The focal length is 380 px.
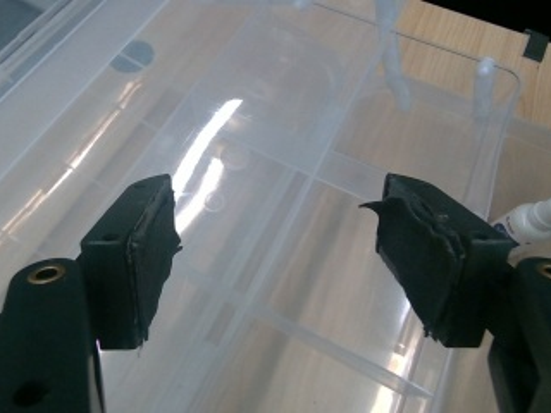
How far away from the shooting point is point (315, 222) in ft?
1.082

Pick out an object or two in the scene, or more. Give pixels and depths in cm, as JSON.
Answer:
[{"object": "ribbed lid", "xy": [257, 129], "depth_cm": 36.9}, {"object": "small white dropper bottle", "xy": [536, 215], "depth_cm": 27.4}]

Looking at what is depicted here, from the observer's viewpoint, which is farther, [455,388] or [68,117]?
[68,117]

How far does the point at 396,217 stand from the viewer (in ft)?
0.328

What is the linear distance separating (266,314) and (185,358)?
0.227ft

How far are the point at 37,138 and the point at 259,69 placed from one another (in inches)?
9.29

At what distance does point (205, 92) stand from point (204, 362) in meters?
0.261

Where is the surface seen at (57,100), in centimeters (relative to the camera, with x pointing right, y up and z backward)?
(-22.4, 10.9, -36.8)

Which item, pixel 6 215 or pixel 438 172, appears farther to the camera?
pixel 438 172

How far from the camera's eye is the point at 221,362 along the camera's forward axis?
0.901 feet

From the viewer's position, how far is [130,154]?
347 millimetres

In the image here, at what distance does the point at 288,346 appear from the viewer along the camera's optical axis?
283 mm

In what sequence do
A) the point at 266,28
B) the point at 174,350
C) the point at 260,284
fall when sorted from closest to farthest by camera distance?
the point at 174,350 → the point at 260,284 → the point at 266,28

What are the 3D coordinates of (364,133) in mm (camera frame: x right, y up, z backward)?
(87, 73, -377)

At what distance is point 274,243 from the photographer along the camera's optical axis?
1.047 feet

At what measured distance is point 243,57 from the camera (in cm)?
41.2

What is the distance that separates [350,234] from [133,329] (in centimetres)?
26.7

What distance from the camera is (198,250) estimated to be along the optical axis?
0.311 meters
